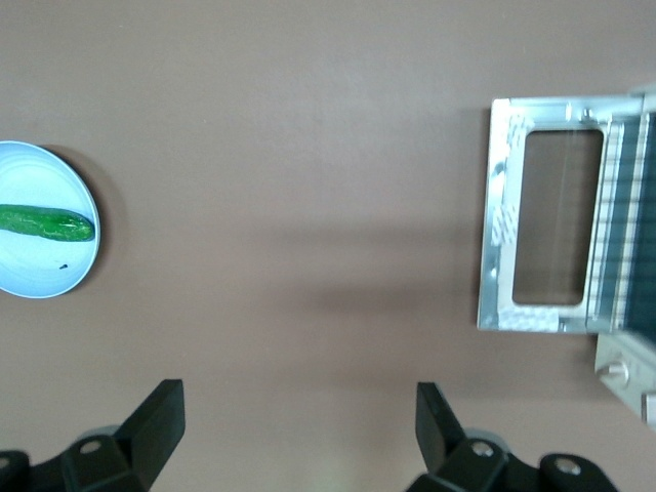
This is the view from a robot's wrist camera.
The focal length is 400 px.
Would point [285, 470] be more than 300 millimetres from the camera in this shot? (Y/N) Y
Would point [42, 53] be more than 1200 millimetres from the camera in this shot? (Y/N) N
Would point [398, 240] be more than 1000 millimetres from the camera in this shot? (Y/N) N
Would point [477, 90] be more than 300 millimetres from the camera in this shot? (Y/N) Y
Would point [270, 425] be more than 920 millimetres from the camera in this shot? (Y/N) N
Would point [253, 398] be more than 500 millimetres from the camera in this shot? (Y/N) Y
